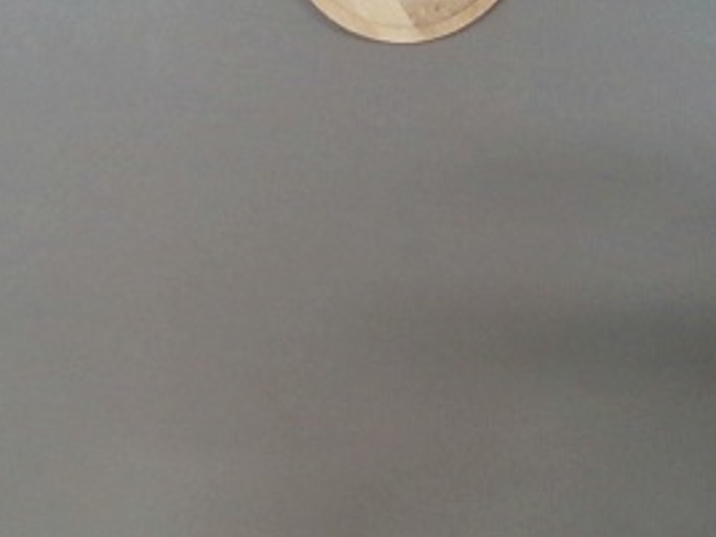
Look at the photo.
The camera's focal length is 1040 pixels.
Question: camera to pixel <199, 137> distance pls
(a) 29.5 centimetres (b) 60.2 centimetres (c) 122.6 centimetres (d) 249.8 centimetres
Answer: b

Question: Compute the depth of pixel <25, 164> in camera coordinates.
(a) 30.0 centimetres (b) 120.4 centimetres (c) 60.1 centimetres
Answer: c

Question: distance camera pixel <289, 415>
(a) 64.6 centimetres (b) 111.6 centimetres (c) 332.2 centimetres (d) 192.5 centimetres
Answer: a

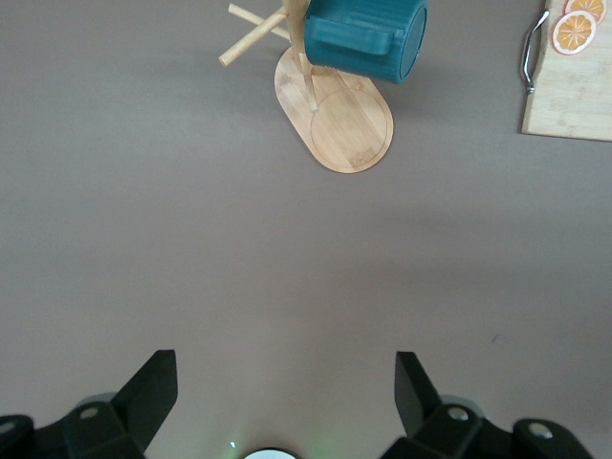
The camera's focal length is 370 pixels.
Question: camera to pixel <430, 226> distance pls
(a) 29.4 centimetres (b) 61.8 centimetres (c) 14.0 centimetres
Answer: b

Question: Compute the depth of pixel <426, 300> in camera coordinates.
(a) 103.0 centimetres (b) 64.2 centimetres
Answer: b

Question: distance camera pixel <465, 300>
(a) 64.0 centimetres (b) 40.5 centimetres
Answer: a

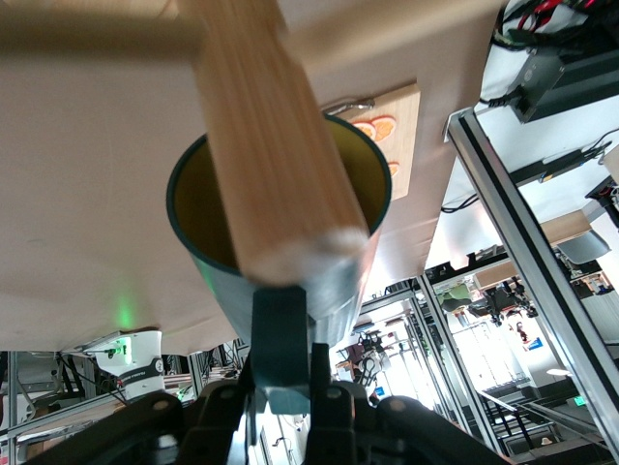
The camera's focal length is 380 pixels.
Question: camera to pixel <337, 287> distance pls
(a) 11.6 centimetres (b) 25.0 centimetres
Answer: a

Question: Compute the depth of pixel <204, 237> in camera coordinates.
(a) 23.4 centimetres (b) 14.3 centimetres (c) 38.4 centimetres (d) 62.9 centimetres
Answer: b

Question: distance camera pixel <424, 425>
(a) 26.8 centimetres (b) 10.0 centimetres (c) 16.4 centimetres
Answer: b

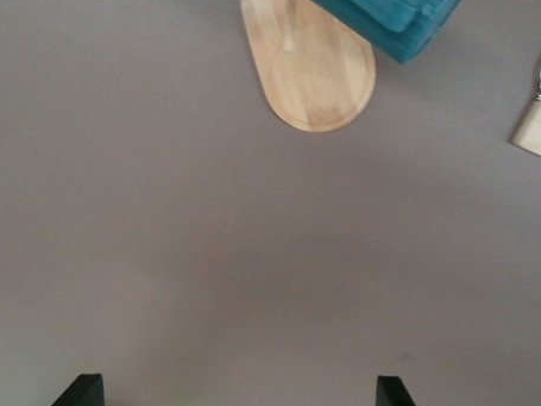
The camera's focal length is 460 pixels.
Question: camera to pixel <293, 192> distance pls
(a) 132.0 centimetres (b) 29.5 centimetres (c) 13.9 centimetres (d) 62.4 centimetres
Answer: d

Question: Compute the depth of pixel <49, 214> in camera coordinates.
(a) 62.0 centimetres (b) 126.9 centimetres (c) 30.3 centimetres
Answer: a

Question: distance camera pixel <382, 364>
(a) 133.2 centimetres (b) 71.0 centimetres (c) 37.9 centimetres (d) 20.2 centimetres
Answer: b

